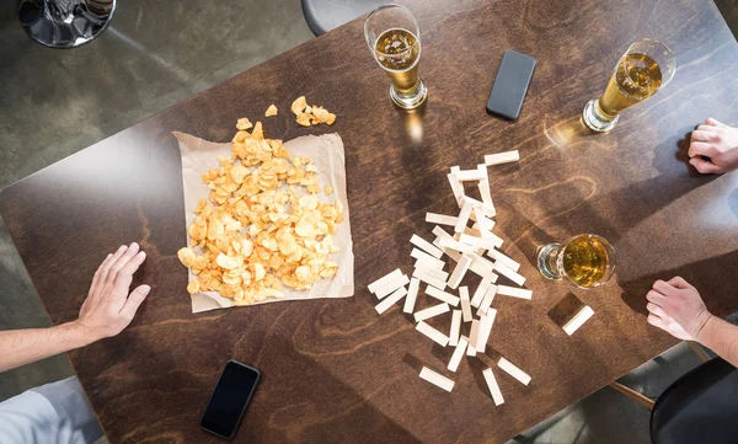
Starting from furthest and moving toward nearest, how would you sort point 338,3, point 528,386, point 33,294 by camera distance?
1. point 33,294
2. point 338,3
3. point 528,386

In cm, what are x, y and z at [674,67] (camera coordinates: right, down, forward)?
(87, -44, 138)

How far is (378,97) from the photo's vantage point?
1.55 m

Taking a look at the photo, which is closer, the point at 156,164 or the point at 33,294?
the point at 156,164

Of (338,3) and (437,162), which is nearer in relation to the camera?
(437,162)

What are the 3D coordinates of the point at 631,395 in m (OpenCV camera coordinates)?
(1.11, 0.73, 2.03)

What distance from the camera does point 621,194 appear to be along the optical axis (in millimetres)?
1476

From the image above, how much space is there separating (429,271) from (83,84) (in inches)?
96.6

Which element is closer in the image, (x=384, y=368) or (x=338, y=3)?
(x=384, y=368)

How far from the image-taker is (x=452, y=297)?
147cm

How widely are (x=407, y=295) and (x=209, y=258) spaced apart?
632 mm

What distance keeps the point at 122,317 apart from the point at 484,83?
4.45 feet

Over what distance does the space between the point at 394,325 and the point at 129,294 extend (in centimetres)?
84

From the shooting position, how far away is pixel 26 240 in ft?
5.09

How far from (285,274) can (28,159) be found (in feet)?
7.21

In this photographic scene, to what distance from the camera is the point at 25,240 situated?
1553 millimetres

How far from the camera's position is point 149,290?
154 centimetres

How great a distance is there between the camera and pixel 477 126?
153 cm

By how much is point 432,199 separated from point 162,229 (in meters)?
0.87

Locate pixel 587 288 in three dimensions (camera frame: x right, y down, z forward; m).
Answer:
(0.65, 0.20, 1.43)

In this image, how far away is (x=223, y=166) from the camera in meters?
1.55

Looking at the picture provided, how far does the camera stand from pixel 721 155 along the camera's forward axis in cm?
141

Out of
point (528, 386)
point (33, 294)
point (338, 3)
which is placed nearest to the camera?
point (528, 386)
